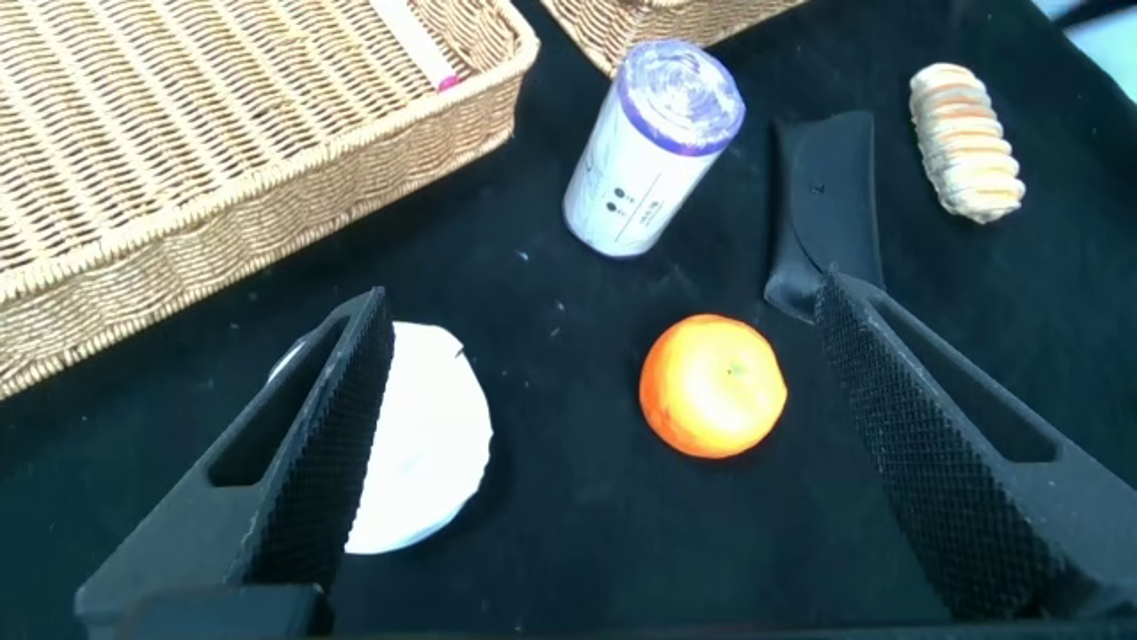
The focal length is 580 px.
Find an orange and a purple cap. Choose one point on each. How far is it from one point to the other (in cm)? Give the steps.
Orange: pixel (713, 384), depth ~ 28.3 cm
Purple cap: pixel (681, 100), depth ~ 26.5 cm
Offset in the image plane ~ 13.5 cm
Depth offset = 28.3 - 26.5 = 1.8 cm
Straight-line distance = sqrt(offset in the image plane**2 + depth offset**2) = sqrt(13.5**2 + 1.8**2) = 13.6 cm
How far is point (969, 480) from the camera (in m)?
0.080
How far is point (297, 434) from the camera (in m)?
0.081
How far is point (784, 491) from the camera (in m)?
0.319
